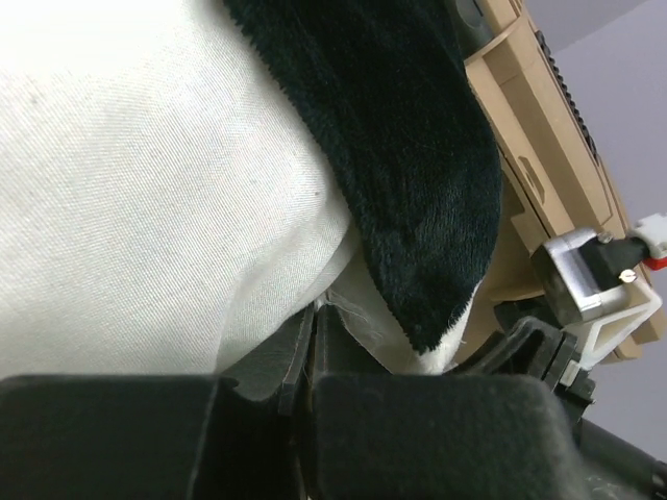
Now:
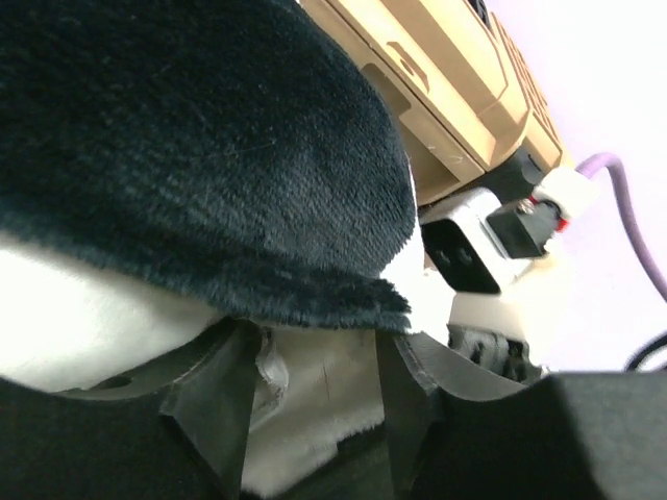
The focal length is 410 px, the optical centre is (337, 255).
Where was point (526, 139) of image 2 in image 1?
hidden
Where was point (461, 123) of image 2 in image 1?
hidden
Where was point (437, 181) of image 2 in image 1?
[527, 283]
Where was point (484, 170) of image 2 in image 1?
hidden
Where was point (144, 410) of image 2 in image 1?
on the gripper
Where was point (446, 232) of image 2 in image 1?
moved
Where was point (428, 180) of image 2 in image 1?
[519, 280]
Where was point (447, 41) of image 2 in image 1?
[568, 167]
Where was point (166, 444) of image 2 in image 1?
on the gripper
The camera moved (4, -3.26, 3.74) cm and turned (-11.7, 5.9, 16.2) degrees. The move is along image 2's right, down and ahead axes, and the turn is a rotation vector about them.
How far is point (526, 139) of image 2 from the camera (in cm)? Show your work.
Match in image 1: hidden, so can't triangulate
Estimated depth ≈ 31.6 cm
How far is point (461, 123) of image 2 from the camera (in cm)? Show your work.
Match in image 1: hidden, so can't triangulate
Estimated depth ≈ 29.2 cm
